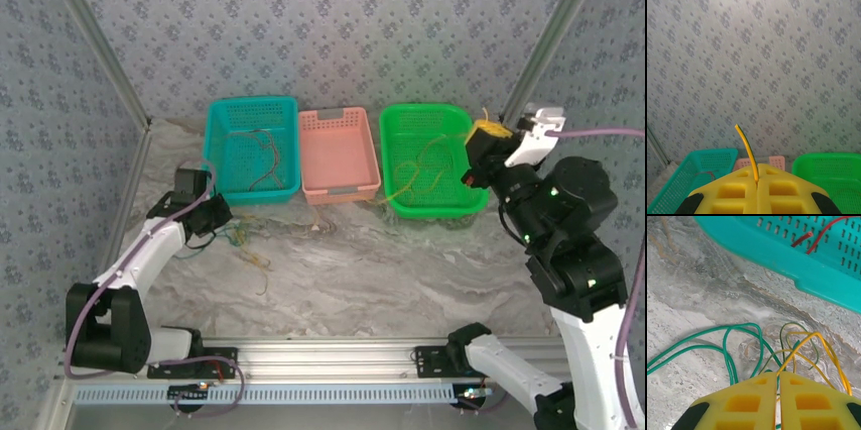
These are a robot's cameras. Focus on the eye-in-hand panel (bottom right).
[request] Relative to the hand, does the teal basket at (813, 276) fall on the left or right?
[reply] right
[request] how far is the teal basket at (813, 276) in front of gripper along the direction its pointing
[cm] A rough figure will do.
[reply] 2 cm
